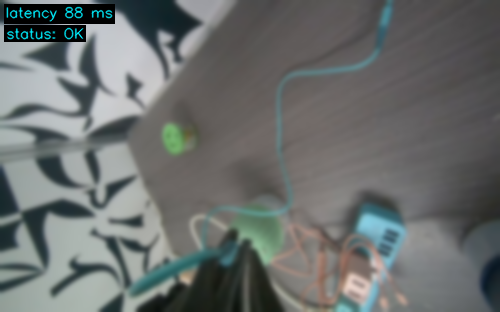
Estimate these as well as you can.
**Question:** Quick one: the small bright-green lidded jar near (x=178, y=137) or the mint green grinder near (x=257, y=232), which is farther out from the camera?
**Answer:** The small bright-green lidded jar.

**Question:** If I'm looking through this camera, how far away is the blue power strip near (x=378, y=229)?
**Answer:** Roughly 24 cm.

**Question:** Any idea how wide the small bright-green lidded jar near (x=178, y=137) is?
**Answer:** Roughly 8 cm.

